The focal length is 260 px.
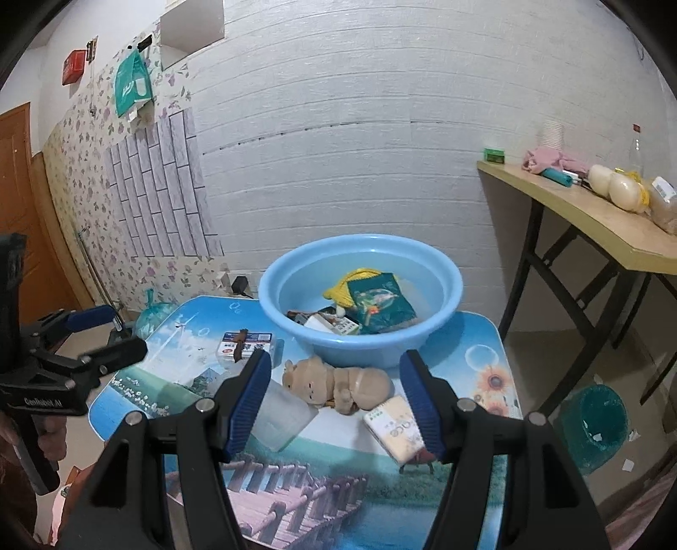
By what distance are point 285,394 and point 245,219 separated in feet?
2.425

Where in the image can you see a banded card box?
[248, 346]

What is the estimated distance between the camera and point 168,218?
2.940ft

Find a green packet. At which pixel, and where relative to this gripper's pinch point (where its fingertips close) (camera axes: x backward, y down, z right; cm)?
(379, 303), offset (-11.3, -2.0, 4.0)

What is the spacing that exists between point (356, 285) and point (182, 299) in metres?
1.177

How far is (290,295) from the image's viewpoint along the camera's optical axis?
37.0cm

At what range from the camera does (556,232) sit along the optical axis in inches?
23.41

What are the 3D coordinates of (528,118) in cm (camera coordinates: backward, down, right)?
(-48.2, -49.0, 56.7)

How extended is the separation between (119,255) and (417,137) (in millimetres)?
1537

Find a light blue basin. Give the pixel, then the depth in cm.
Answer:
(440, 271), 33.5 cm

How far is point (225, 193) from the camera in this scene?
0.803 metres

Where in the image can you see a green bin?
(593, 427)

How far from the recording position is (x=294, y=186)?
2.486 feet

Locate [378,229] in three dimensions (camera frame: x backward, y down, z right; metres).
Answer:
(-0.792, -0.173, 0.135)

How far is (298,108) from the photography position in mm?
619

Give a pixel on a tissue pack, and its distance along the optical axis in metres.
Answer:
[396, 427], 0.213 metres

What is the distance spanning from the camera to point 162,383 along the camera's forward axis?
29.8 cm

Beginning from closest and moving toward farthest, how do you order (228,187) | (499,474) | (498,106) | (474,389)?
(499,474)
(474,389)
(498,106)
(228,187)

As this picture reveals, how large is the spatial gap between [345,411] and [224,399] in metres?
0.196

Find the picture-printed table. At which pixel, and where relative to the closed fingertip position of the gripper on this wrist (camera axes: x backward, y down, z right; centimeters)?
(478, 351), offset (-17.7, 5.4, 19.3)

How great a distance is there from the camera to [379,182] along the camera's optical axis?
0.711 meters

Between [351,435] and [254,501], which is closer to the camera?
[254,501]

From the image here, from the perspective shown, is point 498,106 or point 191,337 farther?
point 498,106
